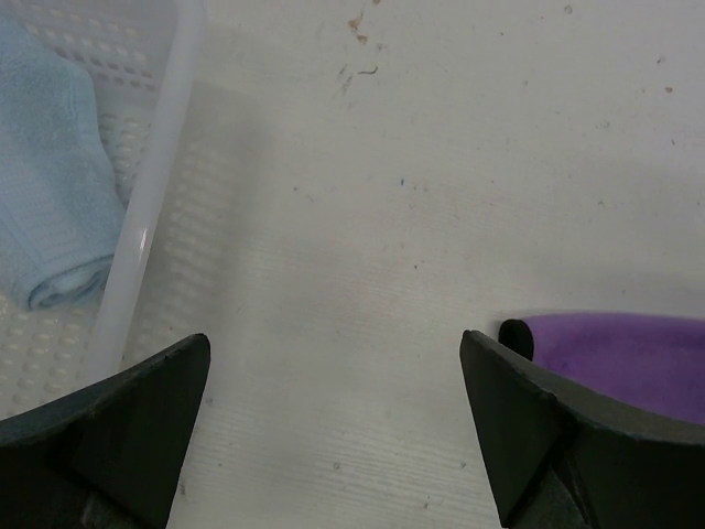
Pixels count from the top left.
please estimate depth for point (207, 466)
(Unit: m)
~0.268m
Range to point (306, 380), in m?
~0.284m
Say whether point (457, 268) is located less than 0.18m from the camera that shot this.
No
